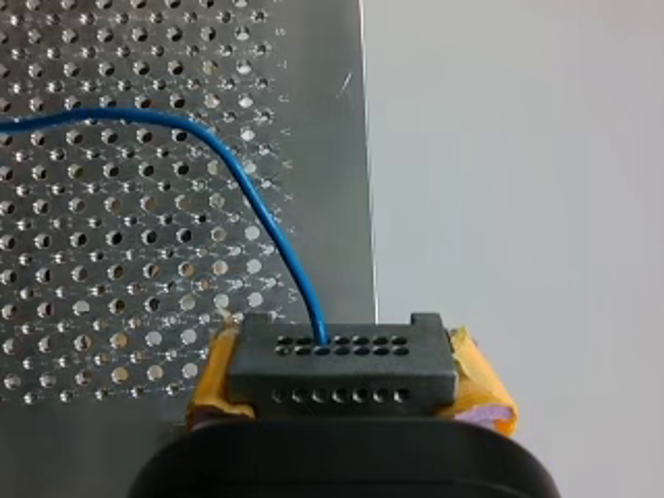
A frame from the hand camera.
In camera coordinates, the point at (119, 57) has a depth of 14.7 inches.
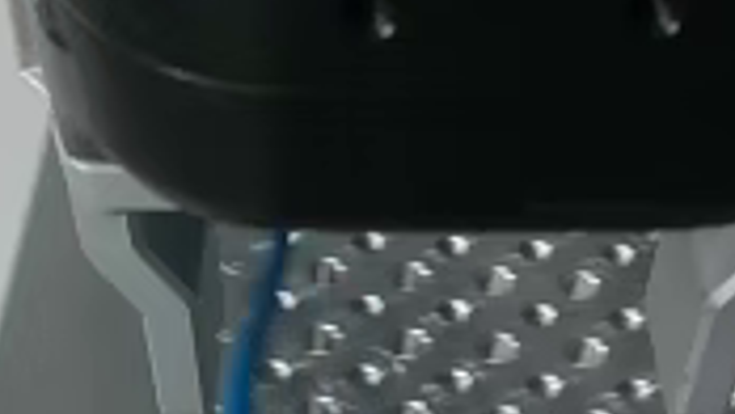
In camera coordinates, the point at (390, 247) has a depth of 12.1 inches.
